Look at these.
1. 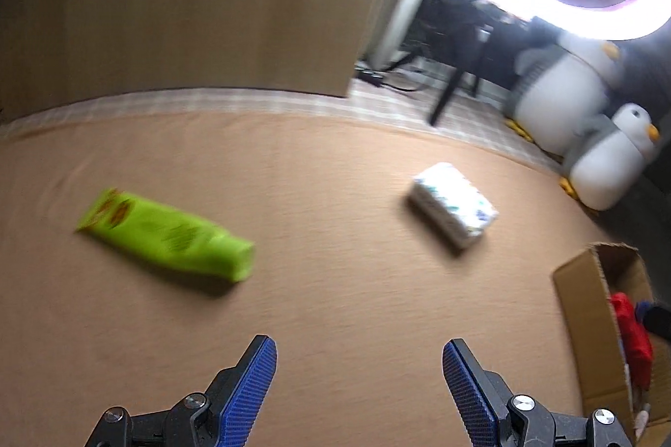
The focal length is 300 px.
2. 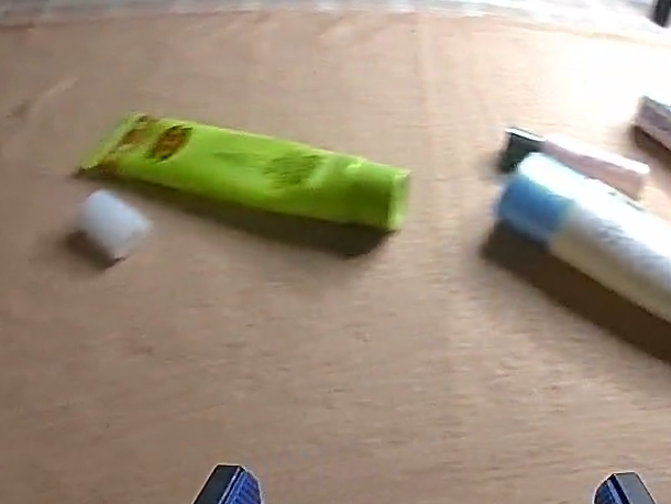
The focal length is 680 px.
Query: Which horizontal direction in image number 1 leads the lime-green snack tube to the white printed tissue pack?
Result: right
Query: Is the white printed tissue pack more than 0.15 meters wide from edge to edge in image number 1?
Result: nope
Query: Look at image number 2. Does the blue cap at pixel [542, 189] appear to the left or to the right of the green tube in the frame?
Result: right
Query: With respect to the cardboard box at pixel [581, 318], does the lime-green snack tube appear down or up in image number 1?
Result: up
